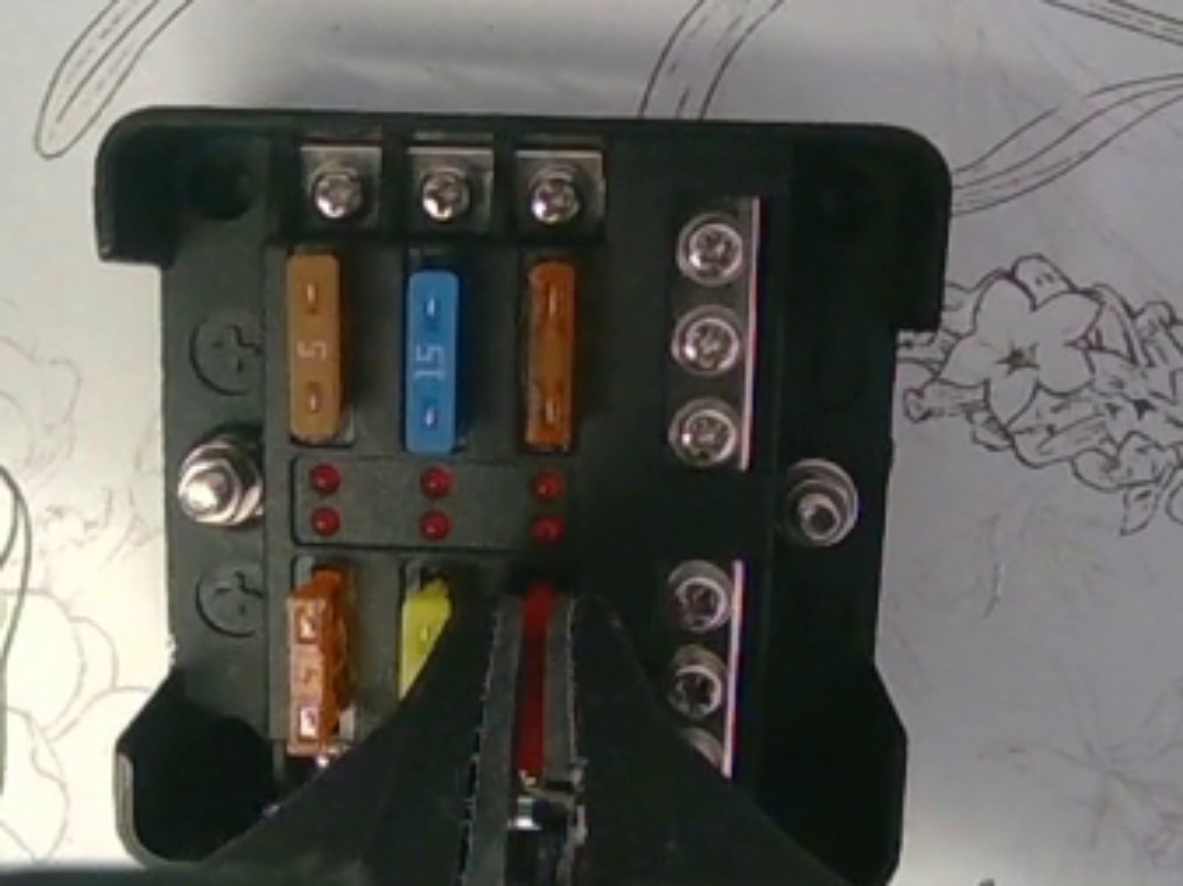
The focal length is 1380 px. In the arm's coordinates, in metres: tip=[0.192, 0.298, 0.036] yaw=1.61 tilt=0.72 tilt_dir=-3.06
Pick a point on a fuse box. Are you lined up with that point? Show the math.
Fuse box: pixel (530, 355)
Spot straight below the gripper: (513, 563)
Offset right in the picture ≈ 0.003 m
Offset up in the picture ≈ 0.029 m
Picture right, in the arm's axes = (cos(yaw), sin(yaw)) = (cos(1.61), sin(1.61)) = (-0.039, 0.999)
Picture up, in the arm's axes = (-sin(yaw), cos(yaw)) = (-0.999, -0.039)
Move = offset right × picture right + offset up × picture up = 0.003 × (-0.039, 0.999) + 0.029 × (-0.999, -0.039) = (-0.029, 0.002) m
Target = tip + move = (0.192, 0.298) + (-0.029, 0.002) = (0.163, 0.300) m
Distance to move = √((-0.029)² + 0.002²) = 0.029 m
Lined up (within 0.02 m)? 0.029 ≥ 0.02, so no
